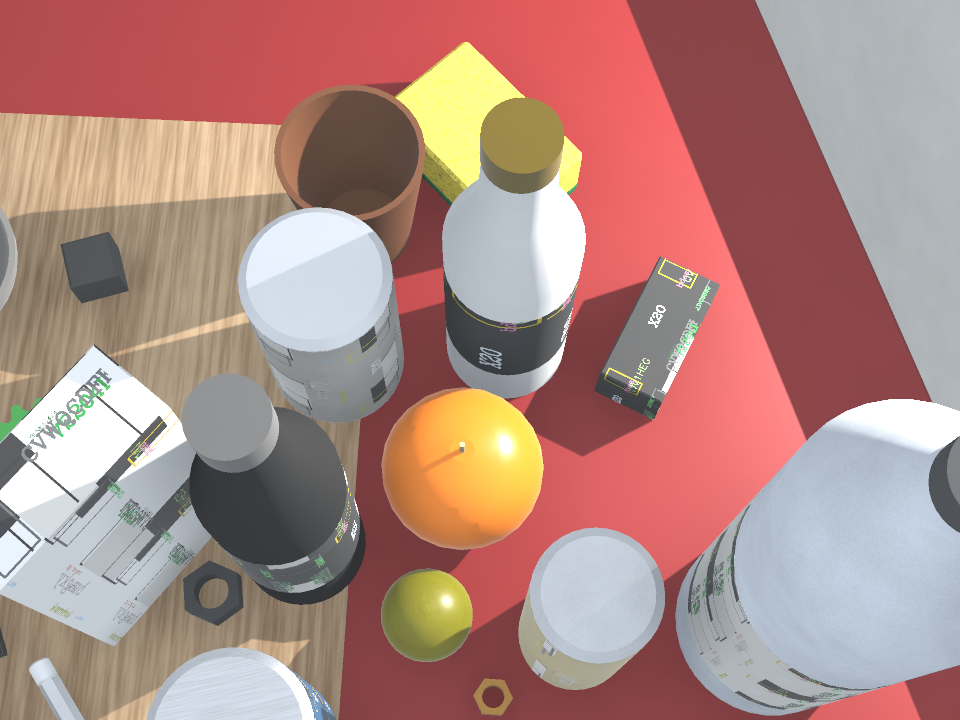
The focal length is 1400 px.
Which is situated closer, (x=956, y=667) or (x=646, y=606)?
(x=646, y=606)

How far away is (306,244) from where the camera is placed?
59.8 centimetres

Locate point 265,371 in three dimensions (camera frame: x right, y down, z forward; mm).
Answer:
(-109, 6, 708)

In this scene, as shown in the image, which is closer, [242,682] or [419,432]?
[242,682]

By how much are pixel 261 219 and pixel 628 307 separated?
19.7 centimetres

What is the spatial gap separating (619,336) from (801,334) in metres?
0.10

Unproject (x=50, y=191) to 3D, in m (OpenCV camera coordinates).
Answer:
(-0.227, -0.089, 0.738)

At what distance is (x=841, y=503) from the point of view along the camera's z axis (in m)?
0.43

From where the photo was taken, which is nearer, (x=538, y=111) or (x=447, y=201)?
(x=538, y=111)

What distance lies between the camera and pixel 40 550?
0.51 meters

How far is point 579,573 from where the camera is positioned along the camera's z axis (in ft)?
1.79

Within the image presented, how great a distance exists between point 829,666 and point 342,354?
9.43 inches

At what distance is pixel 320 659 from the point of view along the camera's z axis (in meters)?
0.67

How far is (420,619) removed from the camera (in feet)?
2.07

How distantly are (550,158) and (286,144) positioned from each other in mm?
201

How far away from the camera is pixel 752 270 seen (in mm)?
728

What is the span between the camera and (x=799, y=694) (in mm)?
557
